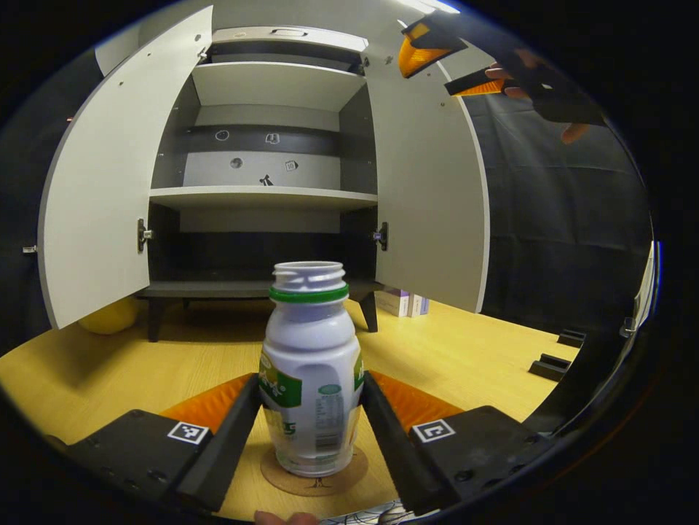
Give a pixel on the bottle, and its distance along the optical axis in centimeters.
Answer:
(312,372), 9.6 centimeters

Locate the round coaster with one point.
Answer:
(354, 471)

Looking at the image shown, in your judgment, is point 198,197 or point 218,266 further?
point 218,266

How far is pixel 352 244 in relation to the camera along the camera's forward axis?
1.968 ft

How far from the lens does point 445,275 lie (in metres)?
0.32

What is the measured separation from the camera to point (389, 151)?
425mm

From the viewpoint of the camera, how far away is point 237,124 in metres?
0.56

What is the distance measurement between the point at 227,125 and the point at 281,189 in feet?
1.51

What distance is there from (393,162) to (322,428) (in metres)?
0.47

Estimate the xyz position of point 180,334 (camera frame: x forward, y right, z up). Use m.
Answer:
(0.379, -0.354, -0.178)

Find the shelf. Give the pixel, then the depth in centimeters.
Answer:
(263,195), 40.3 centimeters

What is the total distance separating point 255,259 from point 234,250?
67mm

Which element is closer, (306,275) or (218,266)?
(306,275)

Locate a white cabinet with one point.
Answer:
(274, 79)

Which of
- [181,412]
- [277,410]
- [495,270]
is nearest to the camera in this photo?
[181,412]

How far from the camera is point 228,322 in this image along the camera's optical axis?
0.49 meters

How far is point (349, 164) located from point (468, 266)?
51.6 centimetres

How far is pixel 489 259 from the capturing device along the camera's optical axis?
1.03 meters

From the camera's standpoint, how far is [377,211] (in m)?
0.49

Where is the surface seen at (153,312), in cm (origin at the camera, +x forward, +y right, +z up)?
(32.4, -37.3, -11.2)

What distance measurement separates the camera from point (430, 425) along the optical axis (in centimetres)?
7.0
